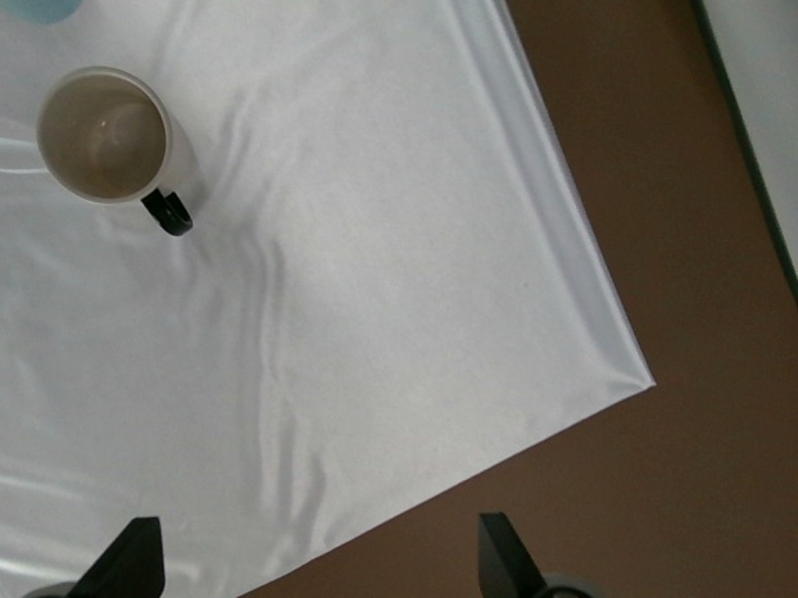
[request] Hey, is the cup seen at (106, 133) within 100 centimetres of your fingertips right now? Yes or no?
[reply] yes
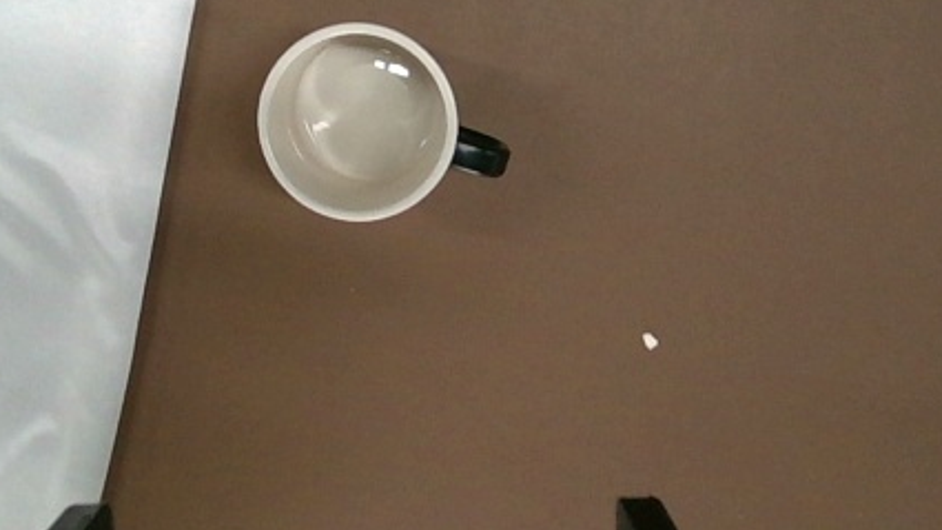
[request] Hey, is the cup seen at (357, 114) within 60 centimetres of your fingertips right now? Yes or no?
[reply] yes
